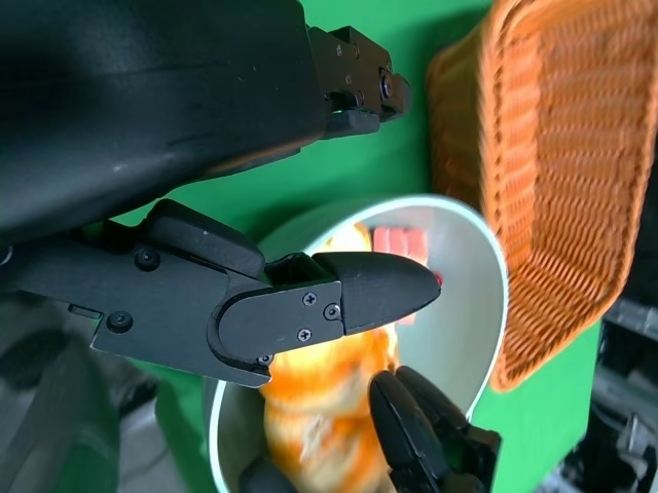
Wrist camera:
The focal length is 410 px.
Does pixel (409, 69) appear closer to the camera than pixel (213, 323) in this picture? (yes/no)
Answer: No.
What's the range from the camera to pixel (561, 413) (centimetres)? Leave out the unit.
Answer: 62.7
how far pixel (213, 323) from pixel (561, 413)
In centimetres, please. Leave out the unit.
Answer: 69.2
